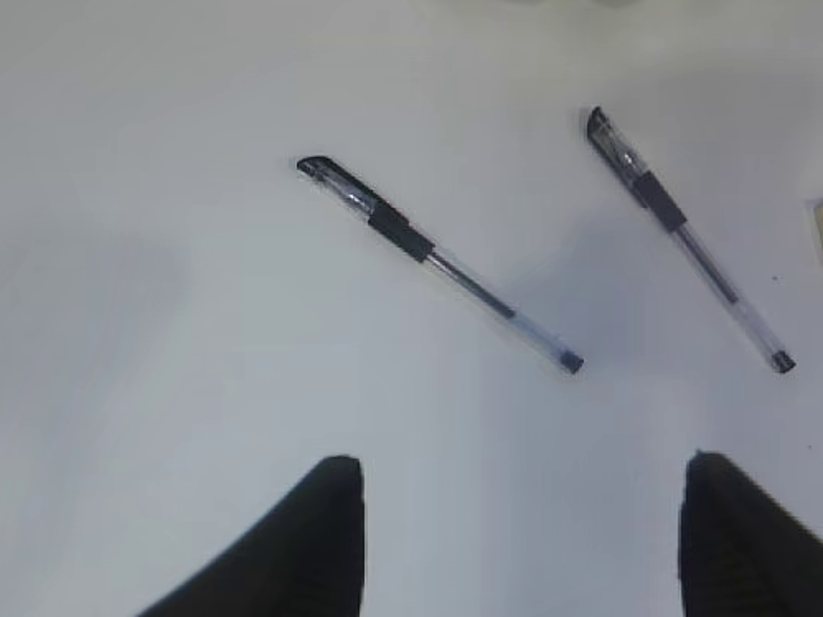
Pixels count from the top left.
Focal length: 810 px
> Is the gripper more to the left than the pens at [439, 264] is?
No
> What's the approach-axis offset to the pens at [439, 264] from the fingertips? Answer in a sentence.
Looking down the gripper's axis, the fingertips are behind the pens at [439, 264] by 23.5 centimeters.
